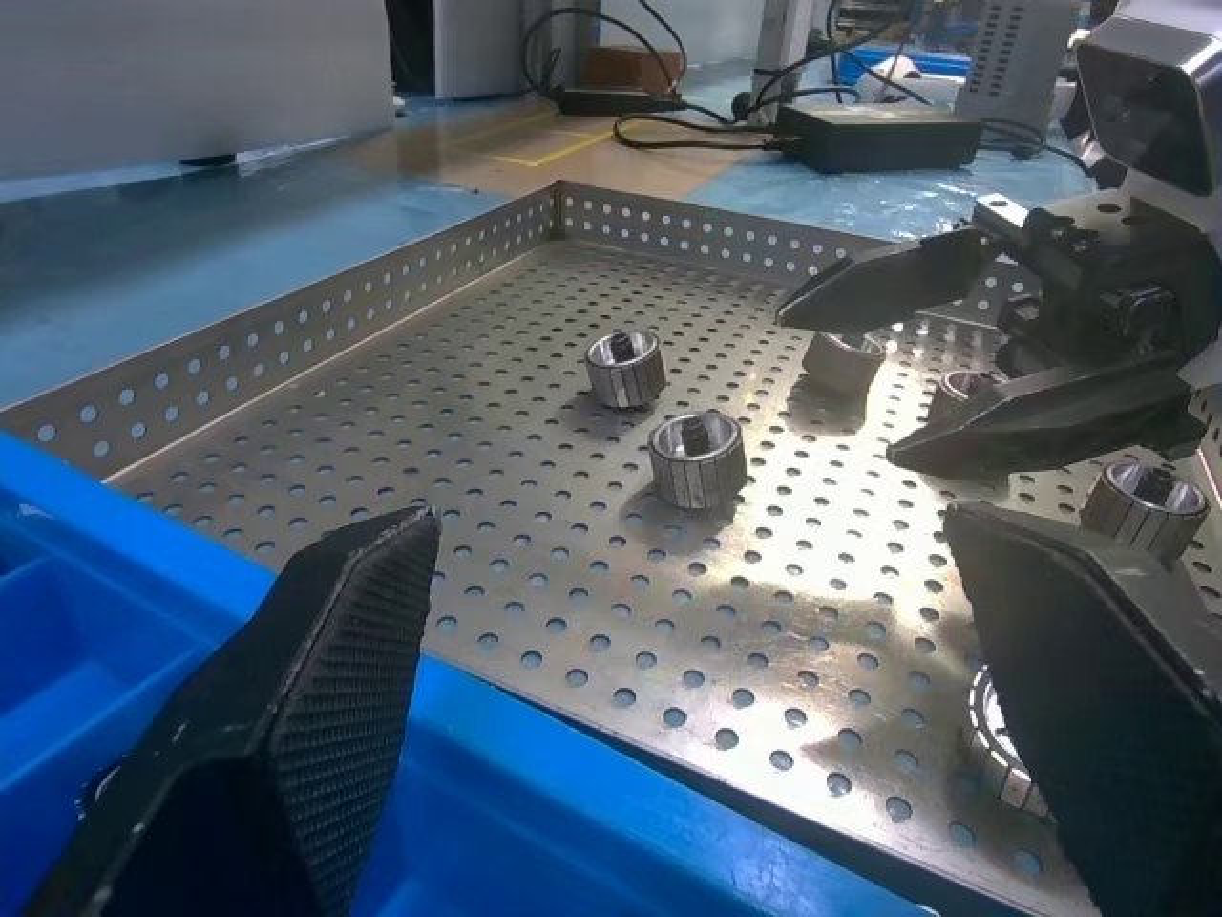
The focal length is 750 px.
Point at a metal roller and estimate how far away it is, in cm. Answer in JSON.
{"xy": [697, 457], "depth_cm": 26.8}
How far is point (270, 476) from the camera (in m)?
0.29
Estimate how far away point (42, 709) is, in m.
0.18
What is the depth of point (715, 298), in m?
0.46
